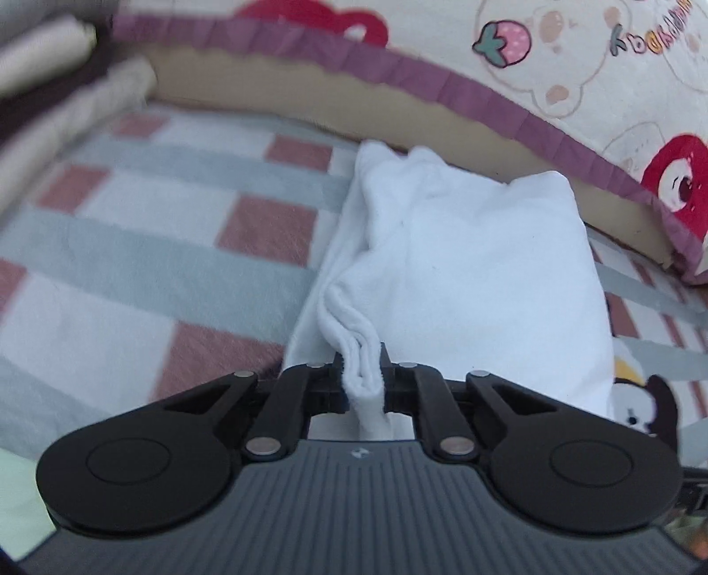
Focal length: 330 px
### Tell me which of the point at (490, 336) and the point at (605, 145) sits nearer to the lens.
The point at (490, 336).

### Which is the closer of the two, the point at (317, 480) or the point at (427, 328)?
The point at (317, 480).

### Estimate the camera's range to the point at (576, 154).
Approx. 15 inches.

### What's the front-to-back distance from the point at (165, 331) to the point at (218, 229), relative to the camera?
Approx. 3 inches.

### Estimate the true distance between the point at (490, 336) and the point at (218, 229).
Approx. 8 inches.

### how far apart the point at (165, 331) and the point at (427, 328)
Approx. 6 inches.

